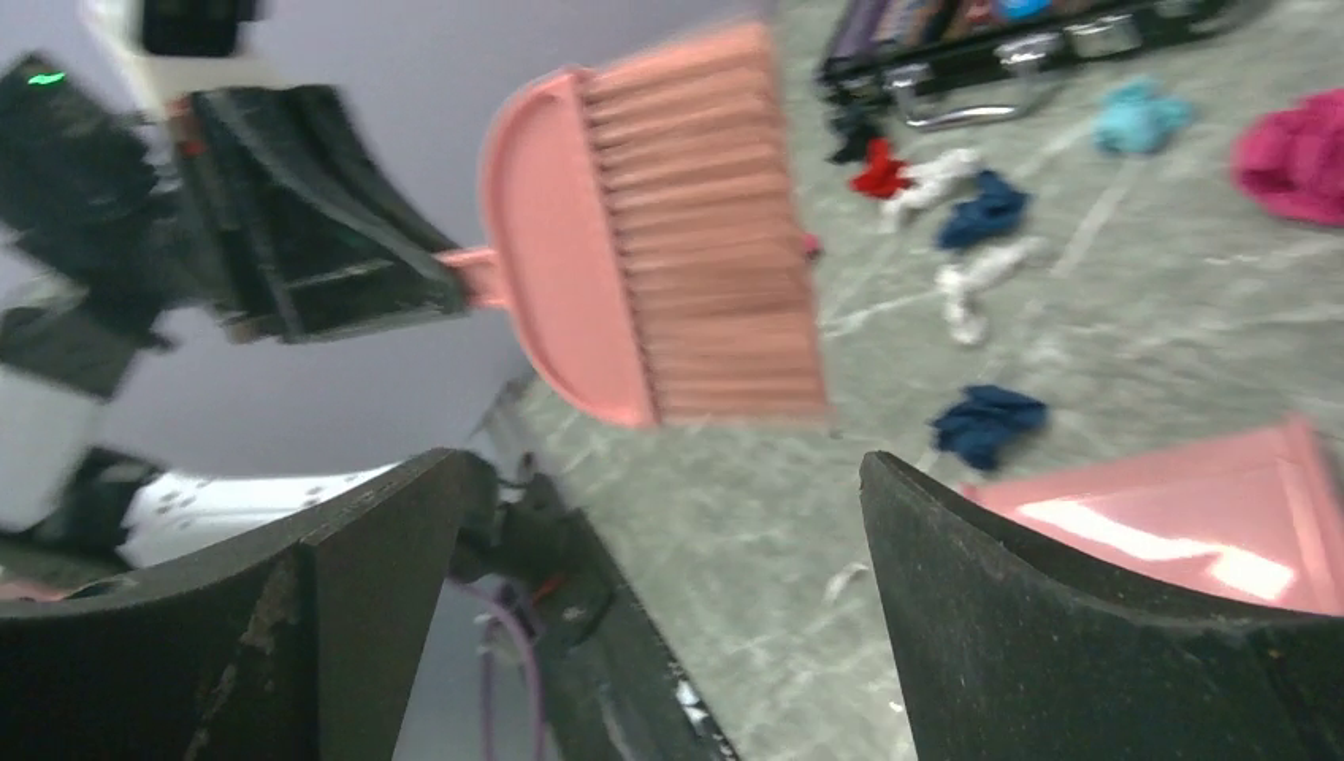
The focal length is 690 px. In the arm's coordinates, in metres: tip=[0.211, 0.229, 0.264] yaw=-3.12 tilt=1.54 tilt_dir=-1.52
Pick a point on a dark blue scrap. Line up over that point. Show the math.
Dark blue scrap: at (996, 413)
Spot straight below the gripper: (1086, 684)
Gap right in the picture: about 0.003 m
Gap up in the picture: about 0.134 m
Picture right, in the arm's axes = (cos(yaw), sin(yaw)) = (cos(-3.12), sin(-3.12)) = (-1.000, -0.022)
Picture up, in the arm's axes = (-sin(yaw), cos(yaw)) = (0.022, -1.000)
Move = gap right * picture right + gap up * picture up = 0.003 * (-1.000, -0.022) + 0.134 * (0.022, -1.000) = (0.000, -0.134) m
Goal = tip + move = (0.211, 0.229) + (0.000, -0.134) = (0.211, 0.095) m
Length of the move = sqrt(0.000^2 + (-0.134)^2) = 0.134 m
Lined up already (within 0.02 m)? 0.134 >= 0.02, so no
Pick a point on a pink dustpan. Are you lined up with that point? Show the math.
Pink dustpan: at (1211, 514)
Spot straight below the gripper: (1086, 684)
Gap right in the picture: about 0.070 m
Gap up in the picture: about 0.055 m
Picture right, in the arm's axes = (cos(yaw), sin(yaw)) = (cos(-3.12), sin(-3.12)) = (-1.000, -0.022)
Picture up, in the arm's axes = (-sin(yaw), cos(yaw)) = (0.022, -1.000)
Move = gap right * picture right + gap up * picture up = 0.070 * (-1.000, -0.022) + 0.055 * (0.022, -1.000) = (-0.069, -0.057) m
Goal = tip + move = (0.211, 0.229) + (-0.069, -0.057) = (0.142, 0.172) m
Length of the move = sqrt((-0.069)^2 + (-0.057)^2) = 0.089 m
Lined up (within 0.02 m)? 0.089 >= 0.02, so no
